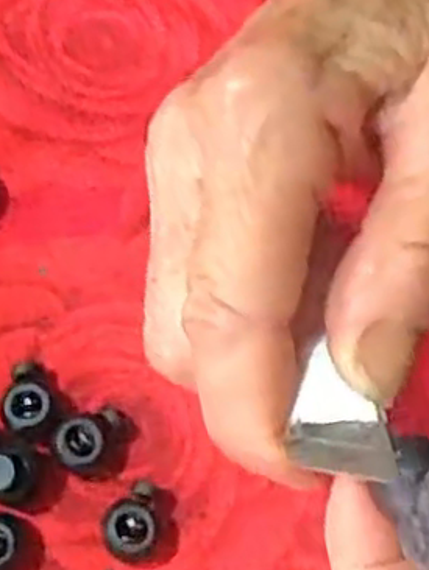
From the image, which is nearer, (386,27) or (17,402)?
(386,27)

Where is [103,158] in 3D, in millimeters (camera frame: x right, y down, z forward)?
(-32, -37, 272)

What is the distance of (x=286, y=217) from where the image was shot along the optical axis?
17.2cm

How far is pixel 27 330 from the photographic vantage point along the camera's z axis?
263 mm

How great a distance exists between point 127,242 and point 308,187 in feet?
0.339

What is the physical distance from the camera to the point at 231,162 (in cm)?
17.2

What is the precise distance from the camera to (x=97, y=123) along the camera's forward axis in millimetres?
272

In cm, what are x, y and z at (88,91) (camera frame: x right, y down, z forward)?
(-3.6, -5.6, 27.1)

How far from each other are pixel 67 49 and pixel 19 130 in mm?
28

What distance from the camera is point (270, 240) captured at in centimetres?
17.2

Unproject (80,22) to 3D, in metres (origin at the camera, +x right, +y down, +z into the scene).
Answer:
(-0.039, -0.077, 0.274)

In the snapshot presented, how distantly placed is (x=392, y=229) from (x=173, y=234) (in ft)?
0.139

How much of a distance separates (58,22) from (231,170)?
0.418ft

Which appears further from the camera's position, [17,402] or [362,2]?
[17,402]

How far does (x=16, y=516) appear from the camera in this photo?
9.85 inches

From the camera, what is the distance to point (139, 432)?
0.257m

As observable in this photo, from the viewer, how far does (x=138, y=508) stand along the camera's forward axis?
0.792 ft

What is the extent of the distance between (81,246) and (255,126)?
109 millimetres

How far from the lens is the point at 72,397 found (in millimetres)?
260

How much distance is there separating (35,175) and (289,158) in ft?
0.391
